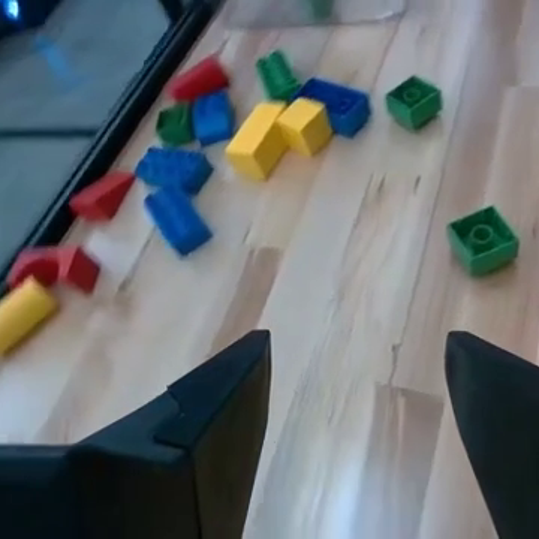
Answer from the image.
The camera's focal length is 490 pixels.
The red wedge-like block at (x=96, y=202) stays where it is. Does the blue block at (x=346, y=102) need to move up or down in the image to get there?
down

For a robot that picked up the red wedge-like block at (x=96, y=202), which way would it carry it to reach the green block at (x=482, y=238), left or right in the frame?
right

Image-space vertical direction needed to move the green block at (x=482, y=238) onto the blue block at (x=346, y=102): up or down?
up

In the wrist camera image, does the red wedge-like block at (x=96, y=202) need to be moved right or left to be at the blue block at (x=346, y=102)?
right

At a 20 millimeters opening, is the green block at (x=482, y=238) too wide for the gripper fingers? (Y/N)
Y

